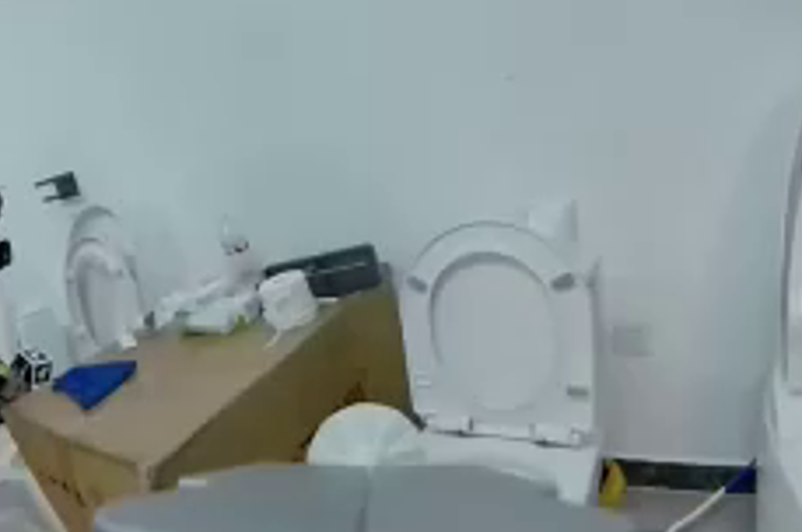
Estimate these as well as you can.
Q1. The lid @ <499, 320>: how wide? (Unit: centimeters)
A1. 35.4 centimeters, roughly.

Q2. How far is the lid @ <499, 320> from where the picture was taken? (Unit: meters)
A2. 0.942 meters, roughly.

